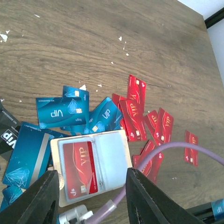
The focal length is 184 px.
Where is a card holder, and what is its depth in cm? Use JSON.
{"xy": [113, 154], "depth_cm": 34.3}
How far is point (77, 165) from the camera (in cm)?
30.0
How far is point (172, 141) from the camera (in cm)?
45.0
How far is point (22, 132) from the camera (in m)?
0.276
